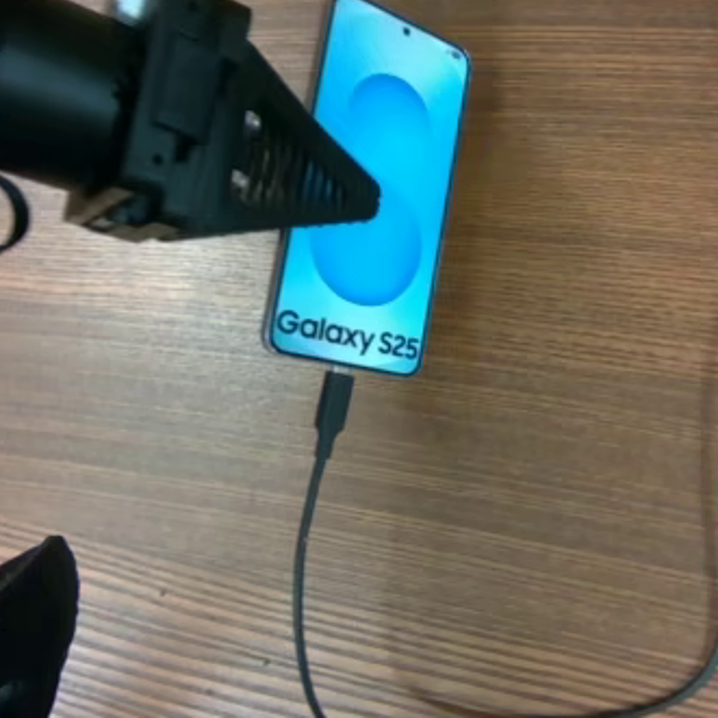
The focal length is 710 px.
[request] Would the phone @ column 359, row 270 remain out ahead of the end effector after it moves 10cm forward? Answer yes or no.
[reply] Yes
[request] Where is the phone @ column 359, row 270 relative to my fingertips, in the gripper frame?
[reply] Left 2.4cm, down 2.6cm, forward 19.5cm
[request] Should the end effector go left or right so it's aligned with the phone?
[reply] left
